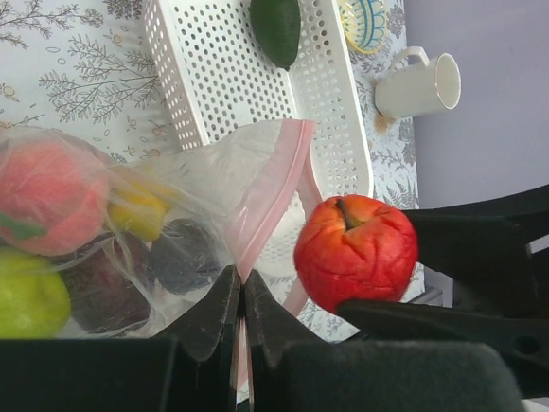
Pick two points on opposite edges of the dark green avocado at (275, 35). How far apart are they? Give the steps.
True span ≈ 5.6 cm
Endpoints: (255, 35), (300, 35)
Span in pixels = 300 - 255 = 45 px
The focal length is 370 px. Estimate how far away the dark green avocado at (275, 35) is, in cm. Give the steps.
Distance from the camera = focal length · true span / span in pixels = 370 · 5.6 / 45 = 46.0 cm
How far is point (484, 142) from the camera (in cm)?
67.2
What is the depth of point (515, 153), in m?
0.64
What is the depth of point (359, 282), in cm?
18.1
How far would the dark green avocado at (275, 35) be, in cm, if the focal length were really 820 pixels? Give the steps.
Distance from the camera = focal length · true span / span in pixels = 820 · 5.6 / 45 = 102.0 cm
